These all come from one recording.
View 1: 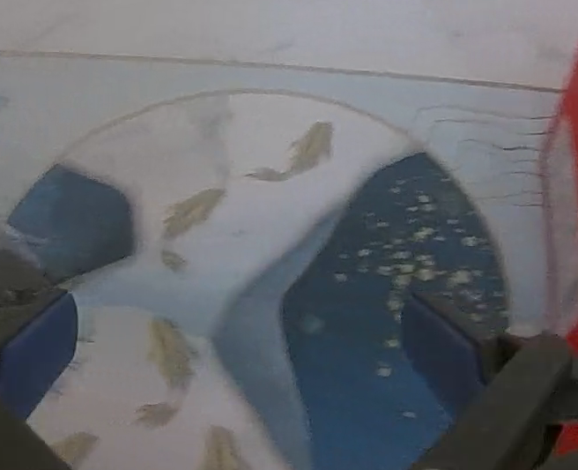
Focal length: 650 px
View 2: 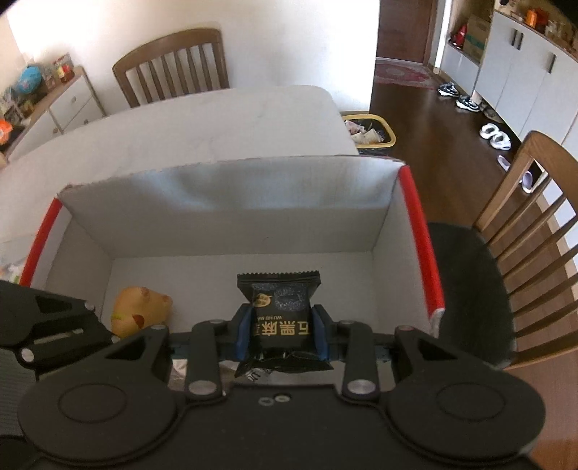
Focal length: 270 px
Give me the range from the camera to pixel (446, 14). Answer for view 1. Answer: It's about 39.2 cm away.
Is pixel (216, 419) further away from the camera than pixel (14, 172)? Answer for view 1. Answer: no
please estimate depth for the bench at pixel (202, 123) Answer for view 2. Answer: Somewhere near 37.4 cm.
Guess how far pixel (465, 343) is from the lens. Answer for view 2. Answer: Depth: 45.9 cm.
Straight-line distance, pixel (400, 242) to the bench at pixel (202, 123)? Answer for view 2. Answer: About 34.9 cm apart.
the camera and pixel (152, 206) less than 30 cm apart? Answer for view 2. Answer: yes
